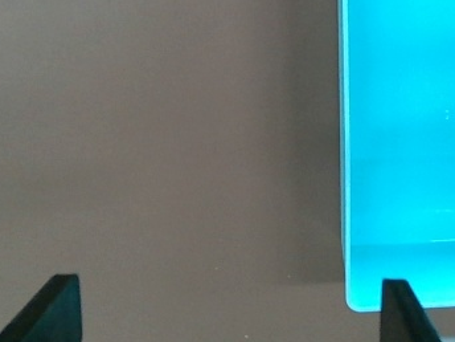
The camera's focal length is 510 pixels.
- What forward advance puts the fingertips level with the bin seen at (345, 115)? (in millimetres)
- 275 mm or so.
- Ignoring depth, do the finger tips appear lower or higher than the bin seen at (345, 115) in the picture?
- The finger tips are lower in the picture.
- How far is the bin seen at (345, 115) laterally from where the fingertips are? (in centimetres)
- Roughly 7.9 cm to the right.
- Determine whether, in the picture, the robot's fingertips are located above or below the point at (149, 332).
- In the picture, the robot's fingertips are above the point at (149, 332).
